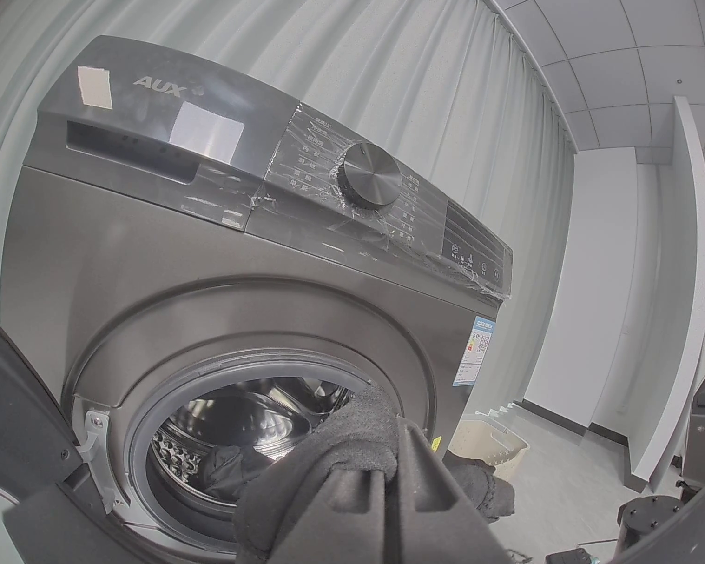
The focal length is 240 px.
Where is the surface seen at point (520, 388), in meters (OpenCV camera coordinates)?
(1.557, 1.001, 1.804)

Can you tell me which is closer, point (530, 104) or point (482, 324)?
point (482, 324)

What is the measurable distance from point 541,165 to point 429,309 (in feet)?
6.50

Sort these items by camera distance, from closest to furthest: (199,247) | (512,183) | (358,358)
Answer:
(199,247)
(358,358)
(512,183)

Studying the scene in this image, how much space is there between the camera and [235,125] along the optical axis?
152mm

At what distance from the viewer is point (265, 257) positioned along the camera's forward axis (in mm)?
182

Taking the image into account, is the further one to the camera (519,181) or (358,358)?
(519,181)

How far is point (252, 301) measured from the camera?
193mm

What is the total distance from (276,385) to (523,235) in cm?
164.6

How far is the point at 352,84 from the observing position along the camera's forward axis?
71.5 centimetres

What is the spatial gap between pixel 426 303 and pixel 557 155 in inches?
98.92

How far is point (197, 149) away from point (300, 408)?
575 millimetres

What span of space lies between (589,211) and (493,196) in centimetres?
168.3

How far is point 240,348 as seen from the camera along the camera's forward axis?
0.20 m

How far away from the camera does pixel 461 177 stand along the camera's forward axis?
39.81 inches

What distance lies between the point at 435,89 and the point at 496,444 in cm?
149.9

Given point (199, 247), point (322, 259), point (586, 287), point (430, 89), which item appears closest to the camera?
point (199, 247)

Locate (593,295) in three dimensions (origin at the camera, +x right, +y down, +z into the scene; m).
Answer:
(2.152, 0.101, 1.529)

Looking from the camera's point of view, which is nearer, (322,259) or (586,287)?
(322,259)

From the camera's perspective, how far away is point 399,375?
0.28 metres

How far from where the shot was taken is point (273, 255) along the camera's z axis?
0.605 feet

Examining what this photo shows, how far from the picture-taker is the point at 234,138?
152 millimetres

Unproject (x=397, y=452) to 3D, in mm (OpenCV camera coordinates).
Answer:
(13, 53, 64)
